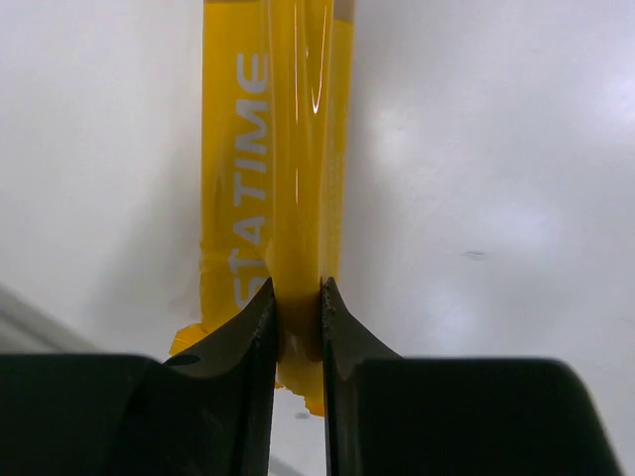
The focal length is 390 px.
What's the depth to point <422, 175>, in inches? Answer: 6.6 inches.
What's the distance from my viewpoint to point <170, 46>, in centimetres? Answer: 15.6 centimetres.
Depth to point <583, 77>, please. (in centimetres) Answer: 15.6 centimetres.
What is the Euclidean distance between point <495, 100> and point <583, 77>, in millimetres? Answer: 36 millimetres.
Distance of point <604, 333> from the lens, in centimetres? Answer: 18.8 centimetres.
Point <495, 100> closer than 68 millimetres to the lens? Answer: No.
